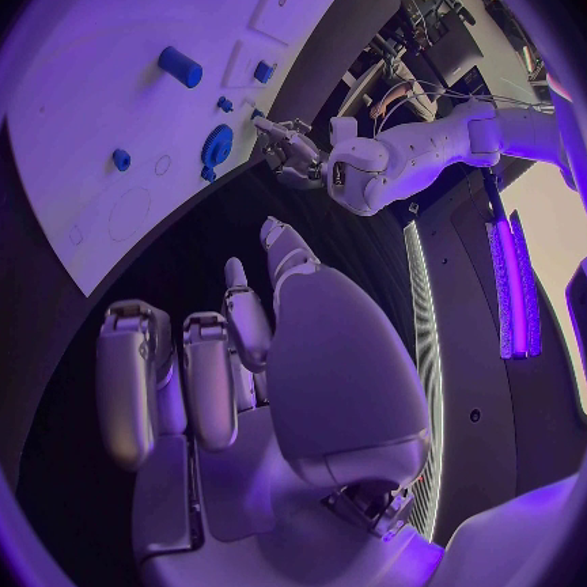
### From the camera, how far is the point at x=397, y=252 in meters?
I'd estimate 1.8 metres.

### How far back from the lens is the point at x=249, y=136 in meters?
The camera is 0.3 metres from the point at x=249, y=136.

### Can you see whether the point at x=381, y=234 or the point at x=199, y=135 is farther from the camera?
That would be the point at x=381, y=234.

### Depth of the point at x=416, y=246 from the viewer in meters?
Estimated at 2.0 metres.

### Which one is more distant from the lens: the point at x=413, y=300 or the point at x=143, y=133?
I'd go with the point at x=413, y=300.

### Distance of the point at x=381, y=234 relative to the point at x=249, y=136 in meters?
Approximately 1.7 metres.

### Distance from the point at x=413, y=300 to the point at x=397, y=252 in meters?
roughly 0.5 metres

